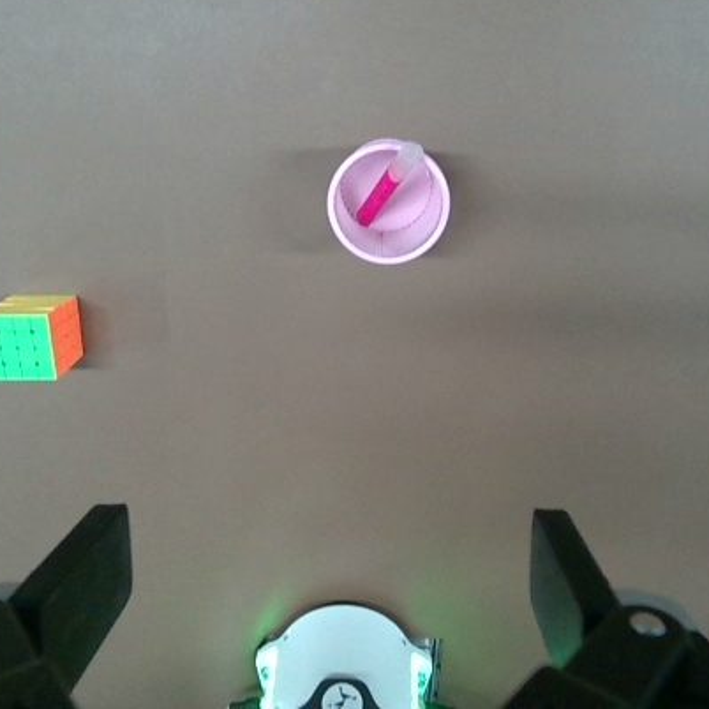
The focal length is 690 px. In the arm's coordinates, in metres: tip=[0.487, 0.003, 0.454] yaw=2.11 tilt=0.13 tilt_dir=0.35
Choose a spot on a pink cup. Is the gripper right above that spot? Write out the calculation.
Pink cup: pixel (390, 240)
Spot straight below the gripper: (374, 254)
Offset right in the picture: about 0.015 m
Offset up in the picture: about 0.017 m
Picture right, in the arm's axes = (cos(yaw), sin(yaw)) = (cos(2.11), sin(2.11)) = (-0.513, 0.858)
Picture up, in the arm's axes = (-sin(yaw), cos(yaw)) = (-0.858, -0.513)
Move = offset right * picture right + offset up * picture up = 0.015 * (-0.513, 0.858) + 0.017 * (-0.858, -0.513) = (-0.022, 0.004) m
New position = tip + move = (0.487, 0.003) + (-0.022, 0.004) = (0.465, 0.007) m
Length of the move = sqrt((-0.022)^2 + 0.004^2) = 0.022 m
Lined up (within 0.02 m)? 0.022 >= 0.02, so no
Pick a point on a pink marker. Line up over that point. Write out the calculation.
Pink marker: pixel (410, 154)
Spot straight below the gripper: (374, 254)
Offset right in the picture: about 0.030 m
Offset up in the picture: about 0.088 m
Picture right, in the arm's axes = (cos(yaw), sin(yaw)) = (cos(2.11), sin(2.11)) = (-0.513, 0.858)
Picture up, in the arm's axes = (-sin(yaw), cos(yaw)) = (-0.858, -0.513)
Move = offset right * picture right + offset up * picture up = 0.030 * (-0.513, 0.858) + 0.088 * (-0.858, -0.513) = (-0.091, -0.019) m
New position = tip + move = (0.487, 0.003) + (-0.091, -0.019) = (0.396, -0.016) m
Length of the move = sqrt((-0.091)^2 + (-0.019)^2) = 0.093 m
Lined up before the move (within 0.02 m)? 0.093 >= 0.02, so no
